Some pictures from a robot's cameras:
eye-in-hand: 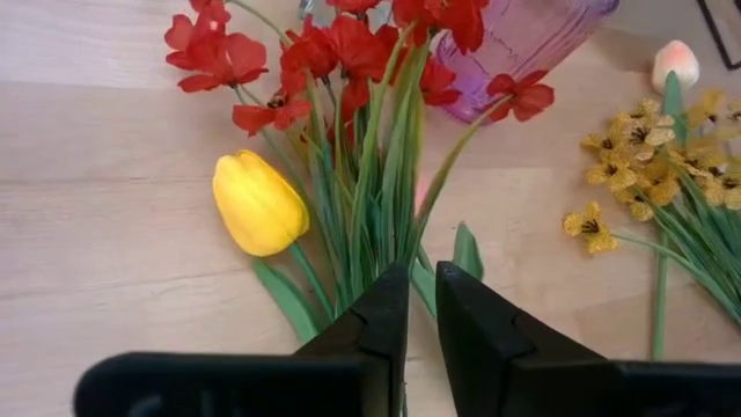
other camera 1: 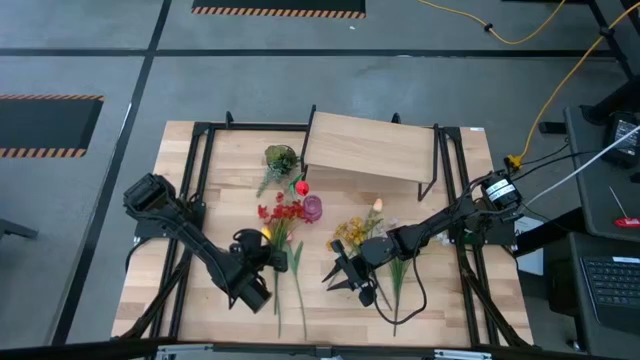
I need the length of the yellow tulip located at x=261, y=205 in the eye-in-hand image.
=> roughly 4.4 centimeters
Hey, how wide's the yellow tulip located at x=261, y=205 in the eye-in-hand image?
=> roughly 3.0 centimeters
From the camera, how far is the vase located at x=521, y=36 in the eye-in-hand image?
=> roughly 19.0 centimeters
